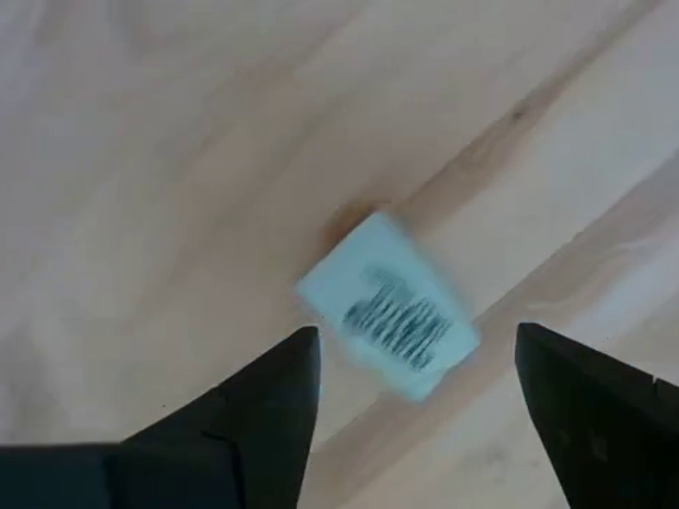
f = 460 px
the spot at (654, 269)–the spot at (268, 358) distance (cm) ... 14.3
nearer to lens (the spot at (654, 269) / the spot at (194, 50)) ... spot at (194, 50)
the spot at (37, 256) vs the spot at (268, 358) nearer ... spot at (268, 358)
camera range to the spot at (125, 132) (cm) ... 11.7
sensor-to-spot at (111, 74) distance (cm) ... 11.3
